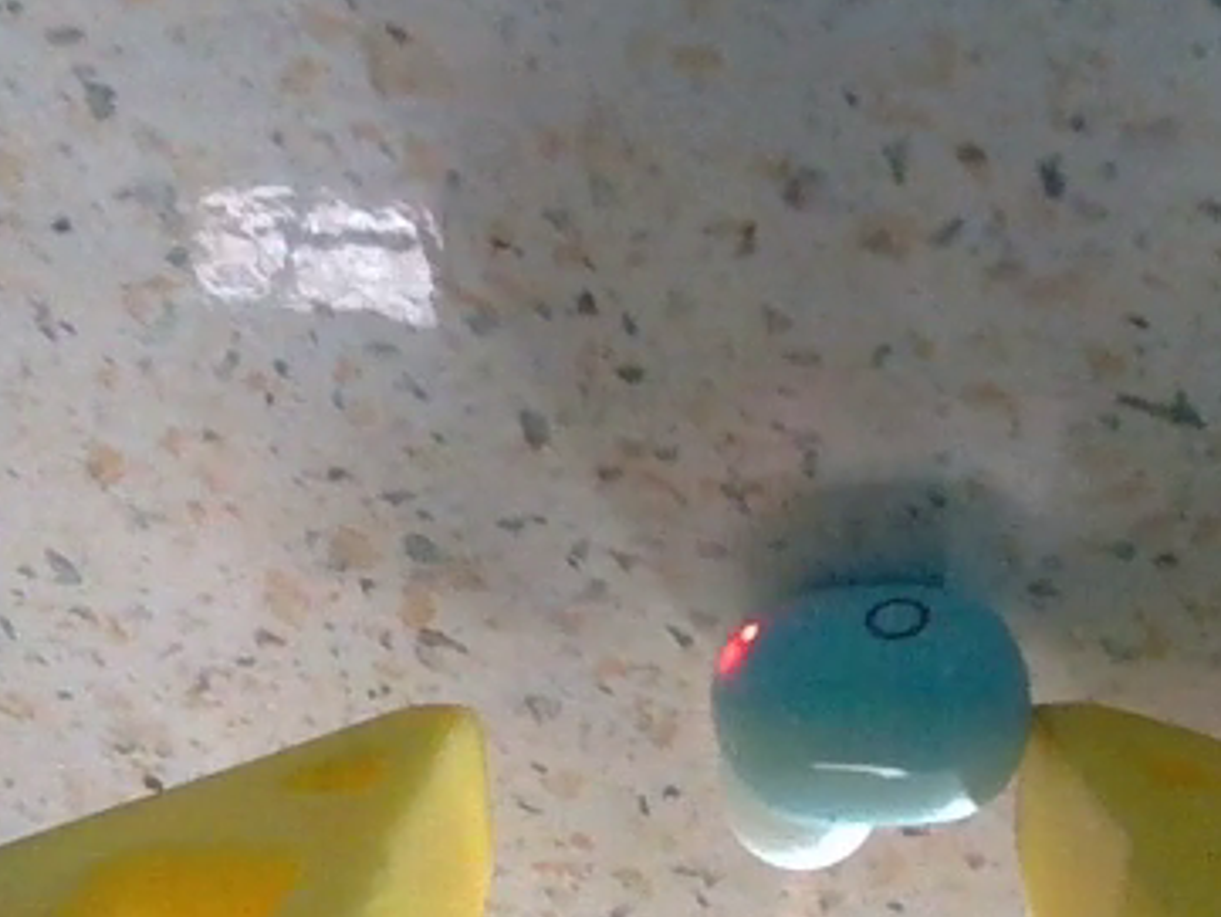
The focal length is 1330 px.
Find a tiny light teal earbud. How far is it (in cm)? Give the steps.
Pixel: (867, 698)
Endpoints: (724, 760), (1019, 659)
Span in pixels = sqrt((1019 - 724)**2 + (760 - 659)**2) = 312 px
True span ~ 2.1 cm
Distance = focal length * true span / span in pixels = 1330 * 2.1 / 312 = 9.0 cm
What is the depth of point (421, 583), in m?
0.10
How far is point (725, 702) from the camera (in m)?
0.09
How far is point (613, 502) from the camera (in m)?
0.09
